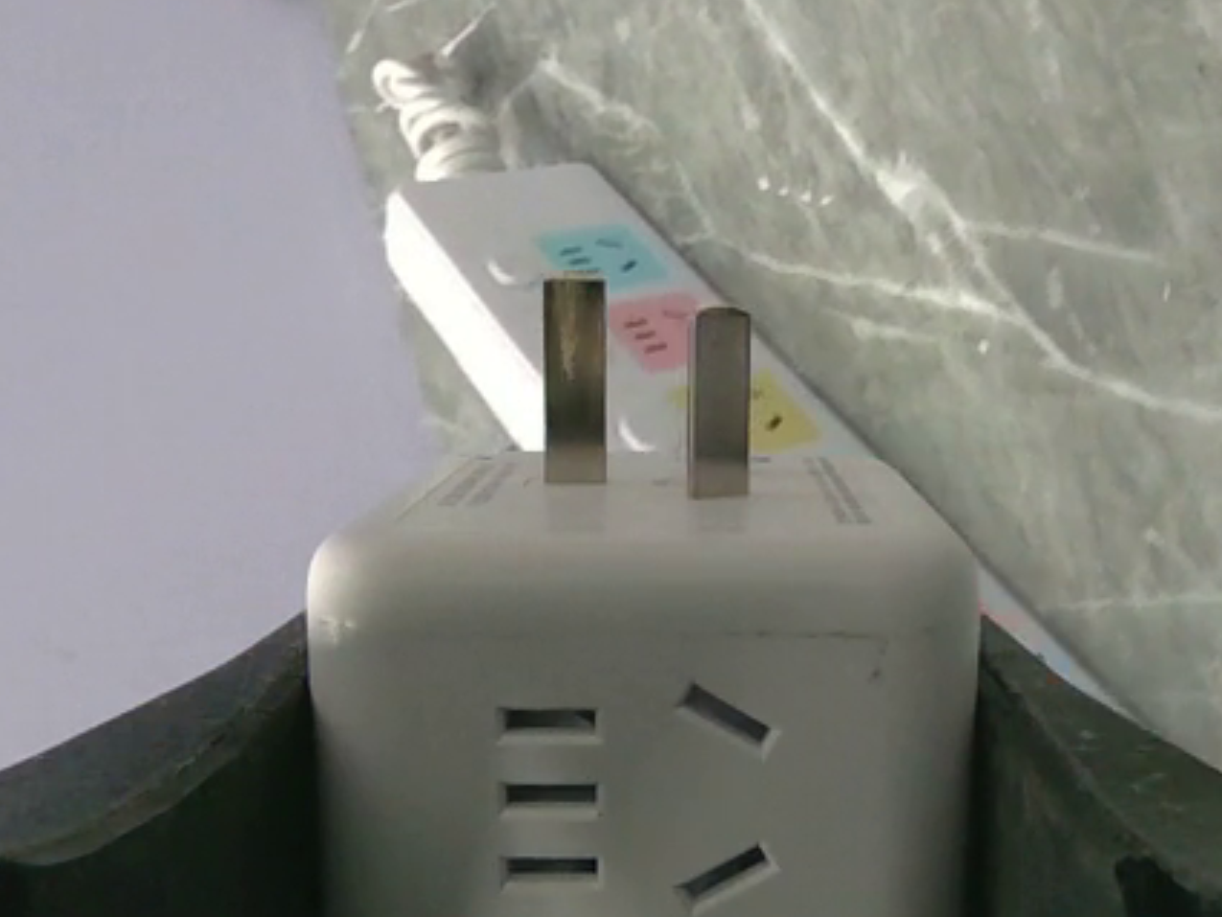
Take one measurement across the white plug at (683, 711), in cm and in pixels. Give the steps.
True size ≈ 5.4 cm
Edge pixels: (317, 711), (973, 711)
Apparent size = 973 - 317 = 656 px
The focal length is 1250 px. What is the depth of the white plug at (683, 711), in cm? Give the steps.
Depth = focal length * true size / apparent size = 1250 * 5.4 / 656 = 10.3 cm
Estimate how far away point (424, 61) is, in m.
0.48
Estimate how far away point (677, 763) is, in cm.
10.0
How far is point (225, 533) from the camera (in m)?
0.65
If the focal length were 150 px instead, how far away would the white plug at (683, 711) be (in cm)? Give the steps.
Depth = focal length * true size / apparent size = 150 * 5.4 / 656 = 1.2 cm
